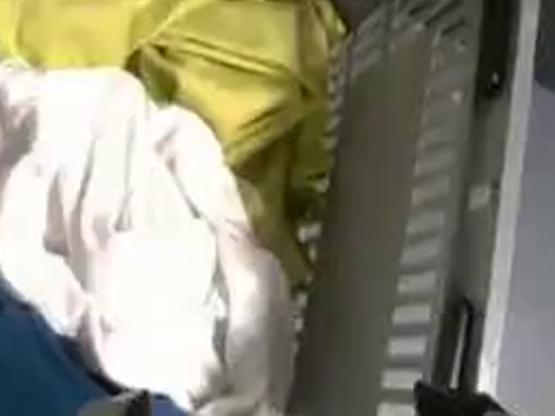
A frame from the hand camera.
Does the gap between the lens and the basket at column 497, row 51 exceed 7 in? Yes.
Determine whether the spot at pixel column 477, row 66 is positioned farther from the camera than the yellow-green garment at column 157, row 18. No.
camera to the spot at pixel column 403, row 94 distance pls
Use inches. Roughly 20.5 in from the viewpoint.
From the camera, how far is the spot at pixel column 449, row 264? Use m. I'd estimate 0.405 m.
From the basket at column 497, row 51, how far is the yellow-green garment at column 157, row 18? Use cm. The distance is about 26.2 cm.
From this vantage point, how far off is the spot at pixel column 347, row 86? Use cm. It's about 60.5 cm away.
